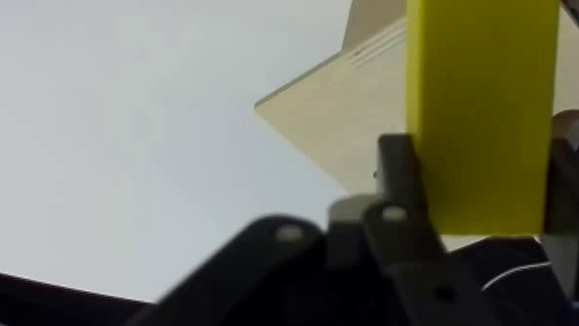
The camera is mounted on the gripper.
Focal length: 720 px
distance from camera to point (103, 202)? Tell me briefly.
It's roughly 600 mm from the lens.
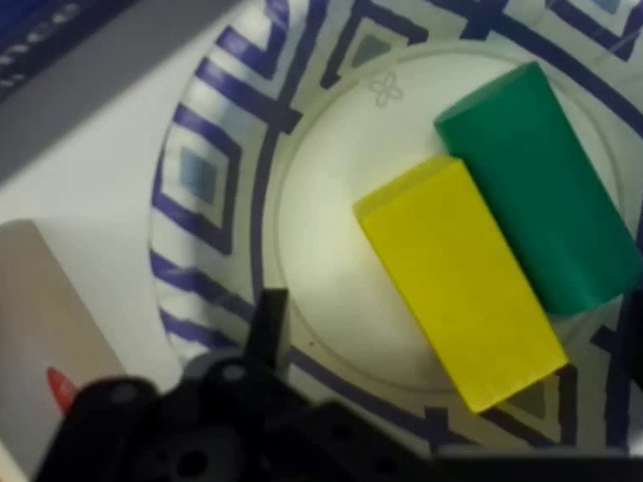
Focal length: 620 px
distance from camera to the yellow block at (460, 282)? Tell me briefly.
It's roughly 158 mm from the lens.
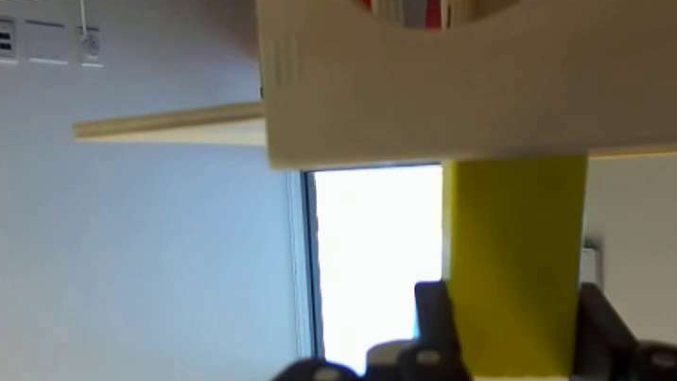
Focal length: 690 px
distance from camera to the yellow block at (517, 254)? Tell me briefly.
It's roughly 150 mm from the lens.
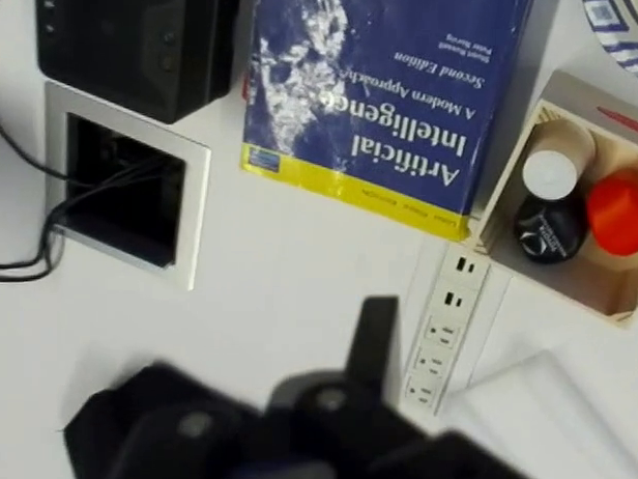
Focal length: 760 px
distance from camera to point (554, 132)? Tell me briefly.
It's roughly 508 mm from the lens.
